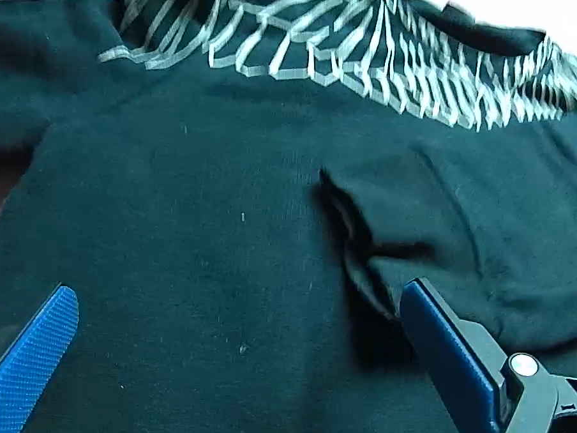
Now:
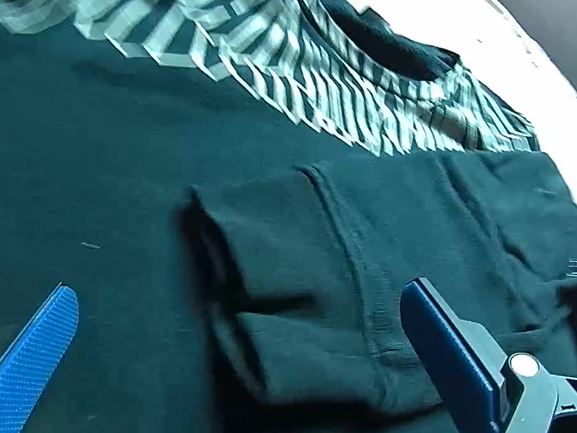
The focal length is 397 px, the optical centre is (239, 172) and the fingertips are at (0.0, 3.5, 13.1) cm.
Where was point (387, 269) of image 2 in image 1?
[498, 223]
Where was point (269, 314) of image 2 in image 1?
[396, 261]
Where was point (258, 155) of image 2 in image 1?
[374, 139]
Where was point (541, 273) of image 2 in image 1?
out of view
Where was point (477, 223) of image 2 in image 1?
out of view
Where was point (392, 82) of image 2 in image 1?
[485, 65]
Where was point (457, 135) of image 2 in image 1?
[554, 102]
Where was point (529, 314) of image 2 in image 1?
out of view
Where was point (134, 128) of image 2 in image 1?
[265, 129]
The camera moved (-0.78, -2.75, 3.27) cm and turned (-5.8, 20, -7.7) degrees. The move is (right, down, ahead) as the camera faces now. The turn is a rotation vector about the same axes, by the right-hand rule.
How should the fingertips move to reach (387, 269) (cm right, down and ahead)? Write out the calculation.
In image 1: (498, 223)
Lens distortion: too large to triangulate
Depth by eye ~ 18.7 cm
Right of the camera ~ 7.5 cm
Down from the camera ~ 4.9 cm
Offset = (right, down, depth) - fingertips = (7.5, 4.9, 18.7) - (0.0, 3.5, 13.1) = (7.5, 1.4, 5.6) cm
Would closing now pinch that exact spot? no
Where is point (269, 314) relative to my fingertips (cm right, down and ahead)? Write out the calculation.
In image 1: (396, 261)
Lens distortion: large, but it mostly cancels out here
With the camera's turn undone = (396, 261) rotated by (5.8, -20, 7.7) degrees = (239, 225)
Disparity in y = 225 - 314 = -89 px
Pixels from centre = 225 - 172 = 53 px
Depth = (focal length * move down - pixels from centre * move ahead) / disparity = (397 * (-2.75) - 53 * 3.27) / (-89) = (-1091.75 - 173.31) / (-89) = -1265.06 / (-89) = 14.2 cm
Right of the camera ~ 1.1 cm
Down from the camera ~ 5.3 cm
Offset = (right, down, depth) - fingertips = (1.1, 5.3, 14.2) - (0.0, 3.5, 13.1) = (1.1, 1.8, 1.1) cm
Would closing now pinch that exact spot? no
